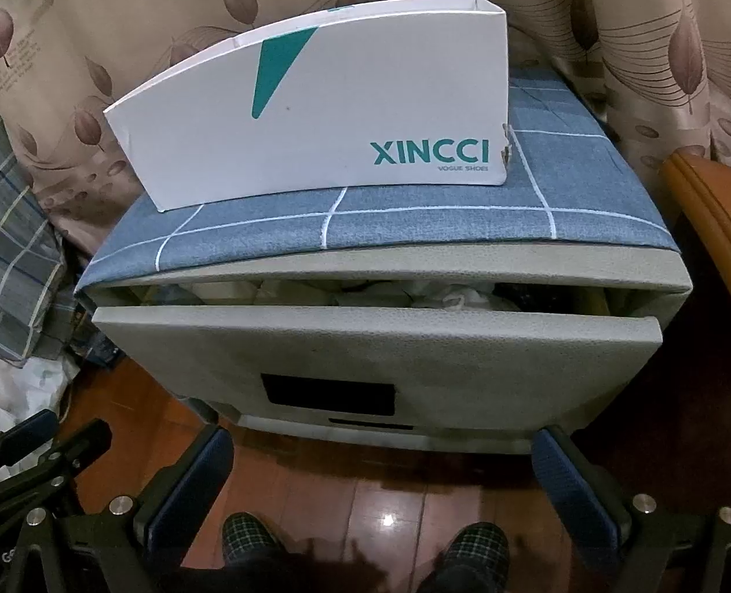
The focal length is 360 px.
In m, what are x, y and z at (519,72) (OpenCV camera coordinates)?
(0.200, -0.306, 0.378)

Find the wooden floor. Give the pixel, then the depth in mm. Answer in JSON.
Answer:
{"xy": [397, 487], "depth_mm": 516}

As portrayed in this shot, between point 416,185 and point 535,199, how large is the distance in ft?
0.248

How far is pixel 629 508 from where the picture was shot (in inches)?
2.18

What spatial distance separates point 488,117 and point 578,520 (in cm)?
19.3

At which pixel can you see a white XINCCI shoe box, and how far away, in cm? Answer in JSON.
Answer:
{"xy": [327, 123], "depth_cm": 20.0}

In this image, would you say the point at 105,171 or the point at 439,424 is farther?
the point at 105,171

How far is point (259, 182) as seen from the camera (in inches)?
9.65

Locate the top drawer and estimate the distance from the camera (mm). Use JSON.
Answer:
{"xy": [373, 349], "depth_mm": 204}

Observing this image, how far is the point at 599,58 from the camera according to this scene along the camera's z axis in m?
0.316

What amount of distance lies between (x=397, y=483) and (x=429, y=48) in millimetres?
570

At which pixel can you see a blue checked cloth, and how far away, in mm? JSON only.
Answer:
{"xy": [414, 204], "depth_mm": 204}

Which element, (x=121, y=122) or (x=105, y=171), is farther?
(x=105, y=171)

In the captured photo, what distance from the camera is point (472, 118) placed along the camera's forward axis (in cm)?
17.8

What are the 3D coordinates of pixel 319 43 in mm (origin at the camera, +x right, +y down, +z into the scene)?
(-27, -139, 158)

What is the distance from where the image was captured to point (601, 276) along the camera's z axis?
15.9cm

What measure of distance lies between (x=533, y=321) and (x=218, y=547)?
2.109 feet

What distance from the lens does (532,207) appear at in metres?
0.188

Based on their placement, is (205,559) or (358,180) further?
(205,559)

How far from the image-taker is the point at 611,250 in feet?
0.543

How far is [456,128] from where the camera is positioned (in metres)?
0.186
